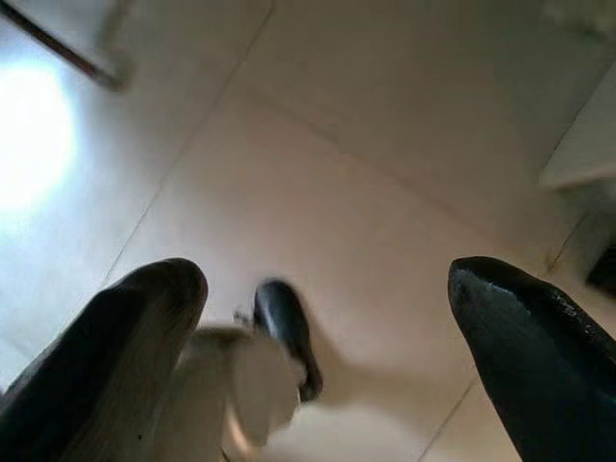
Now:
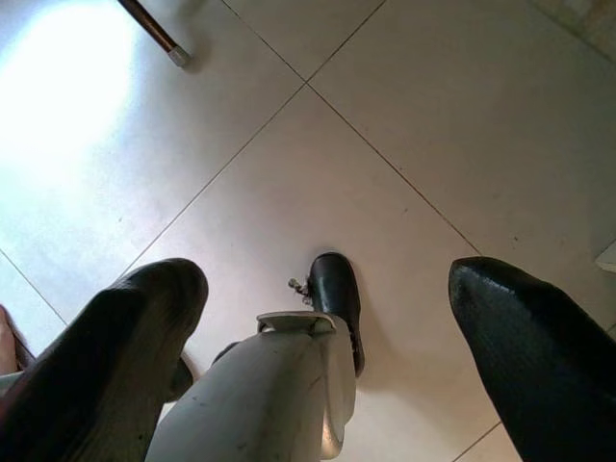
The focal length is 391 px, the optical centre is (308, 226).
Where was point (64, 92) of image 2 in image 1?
[1, 137]
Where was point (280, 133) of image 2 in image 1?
[215, 132]
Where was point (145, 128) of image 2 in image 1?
[86, 154]
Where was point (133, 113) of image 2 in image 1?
[72, 142]
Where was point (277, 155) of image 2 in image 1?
[216, 153]
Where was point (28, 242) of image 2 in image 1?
out of view
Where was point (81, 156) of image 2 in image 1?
[29, 194]
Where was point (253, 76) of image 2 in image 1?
[179, 84]
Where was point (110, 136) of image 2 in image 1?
[53, 169]
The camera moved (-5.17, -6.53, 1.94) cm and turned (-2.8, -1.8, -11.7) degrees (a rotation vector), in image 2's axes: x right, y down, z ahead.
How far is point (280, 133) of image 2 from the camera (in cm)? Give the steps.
Match in image 1: (215, 132)
Lens distortion: small
Corrected for the turn = (215, 132) rotated by (2.8, 1.8, 11.7) degrees = (250, 96)
Parallax in y = 96 - 133 = -37 px
Pixels from centre = 96 - 226 = -130 px
Depth = (focal length * move down - pixels from centre * move ahead) / parallax = (391 * (-6.53) - (-130) * 1.94) / (-37) = (-2553.23 - (-252.2)) / (-37) = -2301.03 / (-37) = 62.2 cm
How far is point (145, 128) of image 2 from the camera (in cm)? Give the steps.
Match in image 1: (86, 154)
Lens distortion: small
Corrected for the turn = (86, 154) rotated by (2.8, 1.8, 11.7) degrees = (120, 93)
Parallax in y = 93 - 128 = -35 px
Pixels from centre = 93 - 226 = -133 px
Depth = (focal length * move down - pixels from centre * move ahead) / parallax = (391 * (-6.53) - (-133) * 1.94) / (-35) = (-2553.23 - (-258.02)) / (-35) = -2295.21 / (-35) = 65.6 cm
